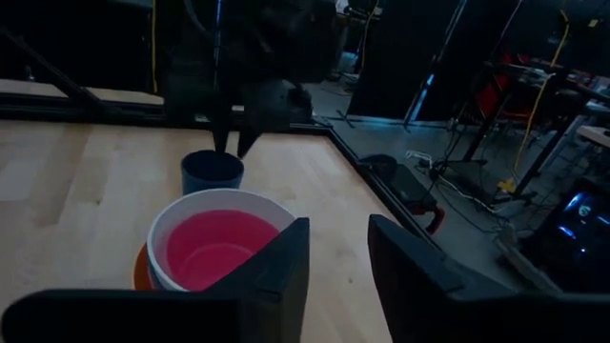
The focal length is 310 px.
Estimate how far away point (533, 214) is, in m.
2.512
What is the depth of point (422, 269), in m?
0.065
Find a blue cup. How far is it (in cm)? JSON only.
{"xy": [213, 170], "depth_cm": 41.5}
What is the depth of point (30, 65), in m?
0.534
